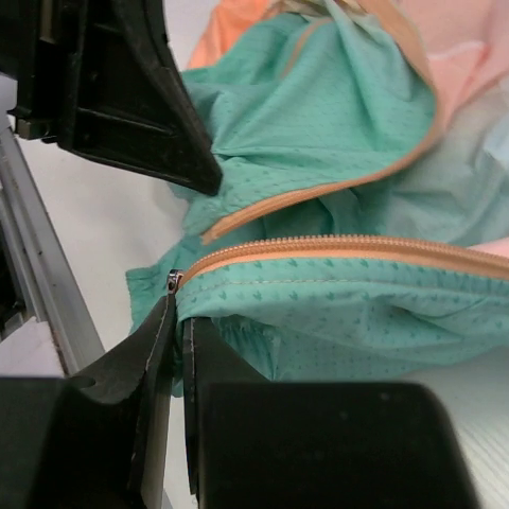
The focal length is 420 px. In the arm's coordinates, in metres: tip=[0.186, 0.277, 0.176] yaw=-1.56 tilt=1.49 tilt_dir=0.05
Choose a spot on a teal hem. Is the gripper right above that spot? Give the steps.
Teal hem: at (337, 308)
Spot straight below the gripper: (182, 307)
Error right in the image ≈ 0.053 m
Error up in the image ≈ -0.009 m
Image right, in the arm's axes = (cos(yaw), sin(yaw)) = (cos(-1.56), sin(-1.56)) = (0.011, -1.000)
Image up, in the arm's axes = (-sin(yaw), cos(yaw)) = (1.000, 0.011)
Move = error right * image right + error up * image up = 0.053 * (0.011, -1.000) + (-0.009) * (1.000, 0.011) = (-0.008, -0.053) m
Goal = tip + move = (0.186, 0.277) + (-0.008, -0.053) = (0.178, 0.224) m
Distance to move = sqrt((-0.008)^2 + (-0.053)^2) = 0.054 m
Lined up (within 0.02 m)? 0.054 >= 0.02, so no
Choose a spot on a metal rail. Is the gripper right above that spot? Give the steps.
Metal rail: at (34, 265)
Spot straight below the gripper: (182, 307)
Error right in the image ≈ -0.268 m
Error up in the image ≈ 0.184 m
Image right, in the arm's axes = (cos(yaw), sin(yaw)) = (cos(-1.56), sin(-1.56)) = (0.011, -1.000)
Image up, in the arm's axes = (-sin(yaw), cos(yaw)) = (1.000, 0.011)
Move = error right * image right + error up * image up = -0.268 * (0.011, -1.000) + 0.184 * (1.000, 0.011) = (0.181, 0.270) m
Goal = tip + move = (0.186, 0.277) + (0.181, 0.270) = (0.367, 0.547) m
Distance to move = sqrt(0.181^2 + 0.270^2) = 0.325 m
Lined up (within 0.02 m)? 0.325 >= 0.02, so no
